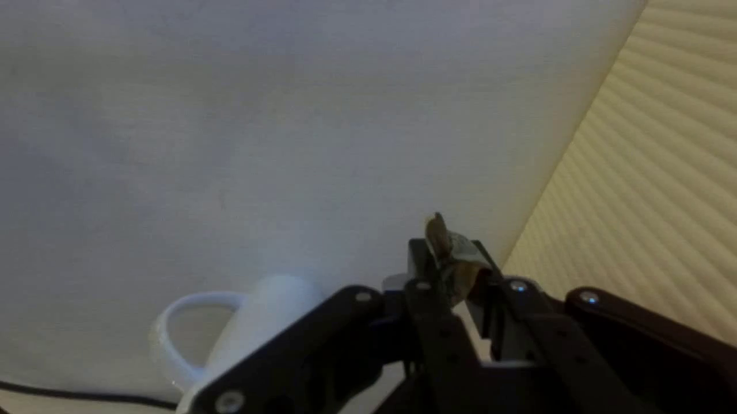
Taking the small crumpled brown-and-white packet at pixel <462, 246> as the closer one, how much farther is pixel <112, 251>?
[A] 13 cm [B] 28 cm [C] 6 cm [D] 3 cm
[A] 13 cm
From the camera's point of view, which is nearer: pixel <227, 33> or pixel <330, 278>?
[A] pixel <227, 33> [B] pixel <330, 278>
[A] pixel <227, 33>
Judge whether the mug at pixel <271, 310> lies more than 60 cm away from the camera.
[A] No [B] Yes
[A] No
